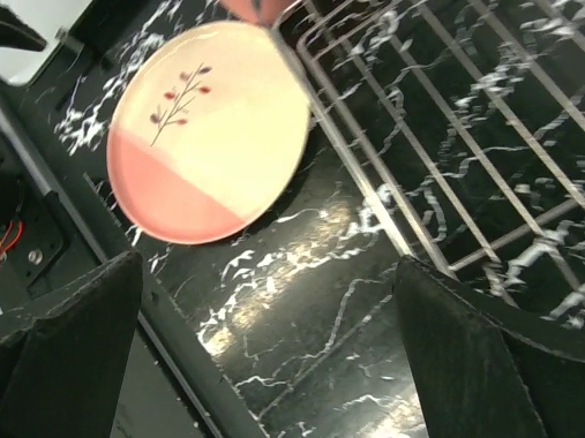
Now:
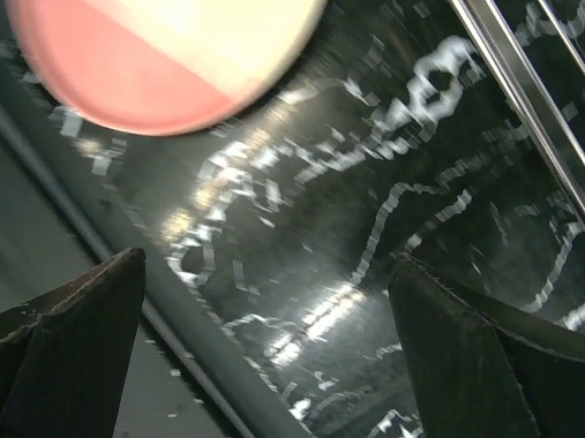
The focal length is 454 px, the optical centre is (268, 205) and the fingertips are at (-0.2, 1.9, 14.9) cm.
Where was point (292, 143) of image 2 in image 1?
[283, 249]
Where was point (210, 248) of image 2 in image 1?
[225, 325]
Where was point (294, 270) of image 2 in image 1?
[284, 341]
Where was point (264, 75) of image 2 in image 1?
[265, 205]
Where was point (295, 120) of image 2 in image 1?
[286, 235]
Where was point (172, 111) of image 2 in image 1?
[204, 228]
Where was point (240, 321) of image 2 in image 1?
[245, 381]
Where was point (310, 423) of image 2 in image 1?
out of view
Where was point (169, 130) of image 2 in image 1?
[201, 241]
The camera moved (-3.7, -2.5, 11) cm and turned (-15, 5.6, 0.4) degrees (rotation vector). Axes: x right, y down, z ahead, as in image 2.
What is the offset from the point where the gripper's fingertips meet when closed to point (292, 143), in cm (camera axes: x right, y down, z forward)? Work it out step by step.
Match in image 1: (283, 249)
Lens distortion: small
With the camera's turn undone = (283, 249) rotated by (15, -5.6, -0.4) degrees = (238, 129)
Disparity in x = 238 - 292 = -54 px
Pixels from centre = 238 - 268 = -30 px
Depth = (focal length * move right - pixels from centre * move ahead) / disparity = (454 * (-3.7) - (-30) * 11) / (-54) = (-1679.8 - (-330)) / (-54) = -1349.8 / (-54) = 25.0 cm
Right of the camera = (x - centre x) * depth / focal length = (292 - 268) * 25.0 / 454 = 1.3 cm
Down from the camera = (y - centre y) * depth / focal length = (143 - 205) * 25.0 / 454 = -3.4 cm
From the fingertips = (right, down, depth) - fingertips = (1.3, -3.4, 25.0) - (-0.2, 1.9, 14.9) = (1.5, -5.3, 10.1) cm
Is that point where the fingertips would close? no
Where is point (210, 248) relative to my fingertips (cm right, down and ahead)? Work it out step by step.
Match in image 1: (225, 325)
Lens distortion: small
With the camera's turn undone = (225, 325) rotated by (15, -5.6, -0.4) degrees = (182, 205)
Disparity in y = 205 - 248 = -43 px
Pixels from centre = 205 - 205 = 0 px
Depth = (focal length * move down - pixels from centre * move ahead) / disparity = (454 * (-2.5) - 0 * 11) / (-43) = (-1135 - 0) / (-43) = -1135 / (-43) = 26.4 cm
Right of the camera = (x - centre x) * depth / focal length = (210 - 268) * 26.4 / 454 = -3.4 cm
Down from the camera = (y - centre y) * depth / focal length = (248 - 205) * 26.4 / 454 = 2.5 cm
From the fingertips = (right, down, depth) - fingertips = (-3.4, 2.5, 26.4) - (-0.2, 1.9, 14.9) = (-3.2, 0.6, 11.5) cm
Is that point where the fingertips would close? no
